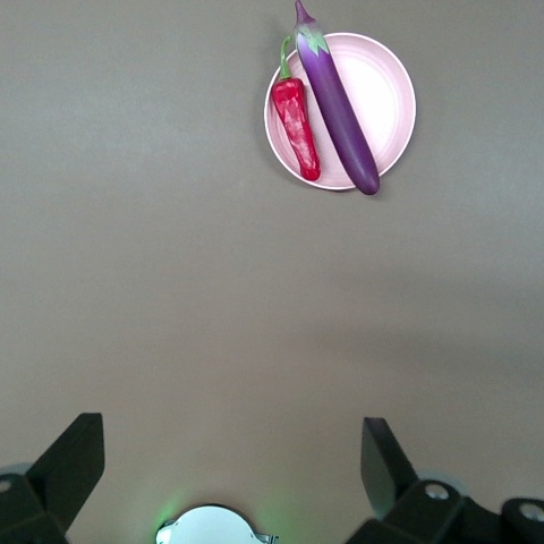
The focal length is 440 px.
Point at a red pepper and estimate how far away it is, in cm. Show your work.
Location: (288, 91)
Opposite edges: (281, 61), (305, 177)
Span in the image = √((305 - 281)² + (177 - 61)²) = 118 px
Real span ≈ 15.2 cm
Distance from the camera = focal length · real span / span in the image = 440 · 15.2 / 118 = 56.7 cm
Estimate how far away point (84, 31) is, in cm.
59.8
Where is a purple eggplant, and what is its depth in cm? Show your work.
Location: (337, 110)
Opposite edges: (318, 104), (345, 93)
Span in the image = √((345 - 318)² + (104 - 93)²) = 29 px
Real span ≈ 3.6 cm
Distance from the camera = focal length · real span / span in the image = 440 · 3.6 / 29 = 54.6 cm
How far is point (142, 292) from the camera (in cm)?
66.3
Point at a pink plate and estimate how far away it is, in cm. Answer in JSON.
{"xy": [376, 82], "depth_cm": 58.7}
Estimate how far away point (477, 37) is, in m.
0.58
